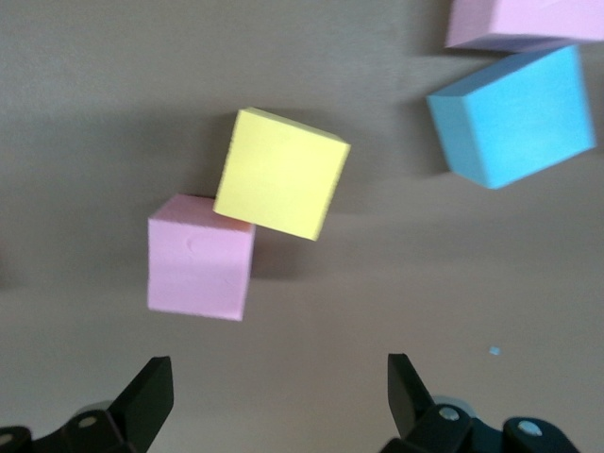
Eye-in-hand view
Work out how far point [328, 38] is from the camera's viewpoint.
I'd say 23.7 cm.
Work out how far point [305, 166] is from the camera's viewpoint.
I'd say 20.4 cm.
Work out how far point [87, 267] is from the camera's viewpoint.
I'd say 28.6 cm.
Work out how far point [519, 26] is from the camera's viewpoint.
I'd say 18.8 cm.
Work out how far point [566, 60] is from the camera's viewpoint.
I'd say 19.6 cm.
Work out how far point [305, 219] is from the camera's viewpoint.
I'd say 21.5 cm.
